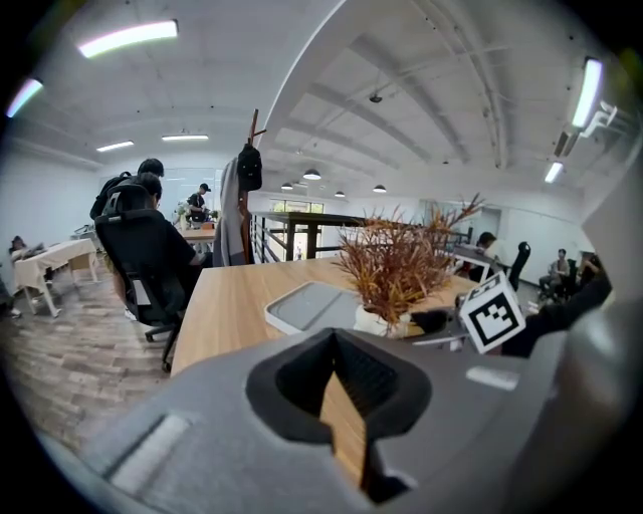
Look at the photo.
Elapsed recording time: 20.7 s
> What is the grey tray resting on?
A wooden table
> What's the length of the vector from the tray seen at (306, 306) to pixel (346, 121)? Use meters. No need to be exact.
The distance is about 4.7 m.
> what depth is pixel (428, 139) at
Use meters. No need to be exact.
Roughly 3.3 m from the viewpoint.
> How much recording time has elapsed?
The elapsed recording time is 20.7 seconds.
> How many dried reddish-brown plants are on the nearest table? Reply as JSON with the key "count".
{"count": 1}
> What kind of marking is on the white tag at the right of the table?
A black and white square-grid marker
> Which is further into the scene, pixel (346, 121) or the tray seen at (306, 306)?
Pixel (346, 121) is further.
